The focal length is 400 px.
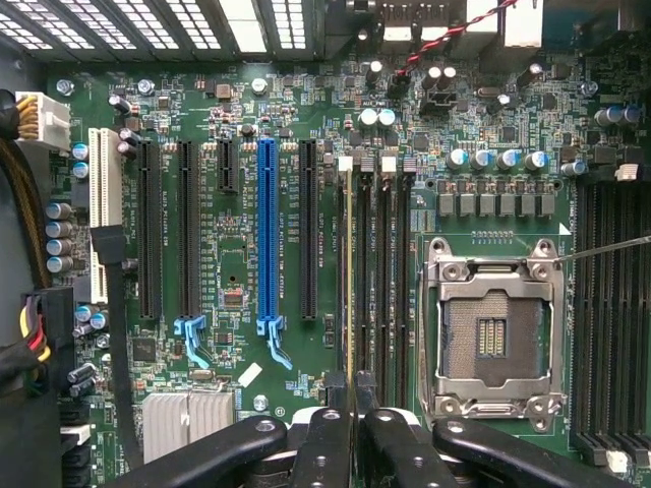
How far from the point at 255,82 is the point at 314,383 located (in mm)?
160

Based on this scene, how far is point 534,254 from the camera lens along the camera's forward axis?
8.20 inches

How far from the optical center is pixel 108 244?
188 mm

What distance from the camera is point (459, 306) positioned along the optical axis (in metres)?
0.207

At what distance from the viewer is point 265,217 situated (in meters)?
0.203

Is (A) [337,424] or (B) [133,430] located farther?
(B) [133,430]

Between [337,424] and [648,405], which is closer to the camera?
[337,424]

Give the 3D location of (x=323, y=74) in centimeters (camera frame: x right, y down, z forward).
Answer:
(0.0, -9.0, 20.6)

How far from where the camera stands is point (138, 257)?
0.201 meters

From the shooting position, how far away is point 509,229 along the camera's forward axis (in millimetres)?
209

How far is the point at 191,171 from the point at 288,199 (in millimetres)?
50

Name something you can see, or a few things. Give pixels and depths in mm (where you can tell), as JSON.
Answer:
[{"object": "open processor socket", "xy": [494, 336], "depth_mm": 210}, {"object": "ram", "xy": [348, 275]}]

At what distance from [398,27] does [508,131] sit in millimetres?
77

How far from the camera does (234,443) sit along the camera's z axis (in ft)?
0.299

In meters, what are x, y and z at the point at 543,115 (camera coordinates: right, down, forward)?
(0.115, -0.070, 0.207)

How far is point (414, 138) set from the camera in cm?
20.7

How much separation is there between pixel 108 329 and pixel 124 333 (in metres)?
0.014
